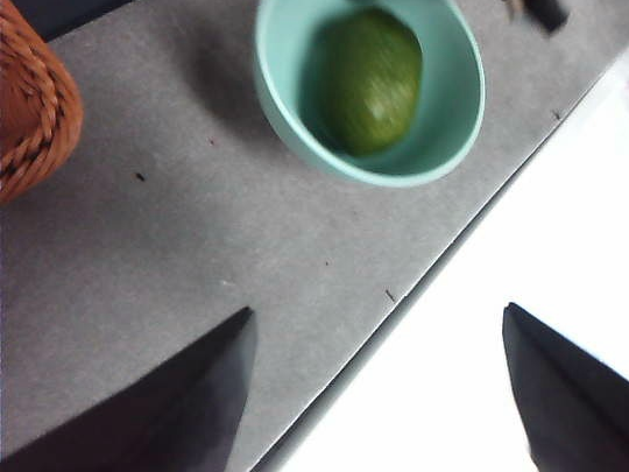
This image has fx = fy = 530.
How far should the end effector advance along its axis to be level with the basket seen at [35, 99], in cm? The basket seen at [35, 99]: 11.1 cm.
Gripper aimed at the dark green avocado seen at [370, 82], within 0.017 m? no
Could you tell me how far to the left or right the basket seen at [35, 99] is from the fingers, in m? Roughly 0.142 m to the left for the basket seen at [35, 99].
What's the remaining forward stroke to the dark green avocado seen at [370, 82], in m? That'd be 0.171 m.
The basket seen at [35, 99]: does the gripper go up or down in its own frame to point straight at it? In the gripper's frame, the vertical direction toward the basket seen at [35, 99] is up.
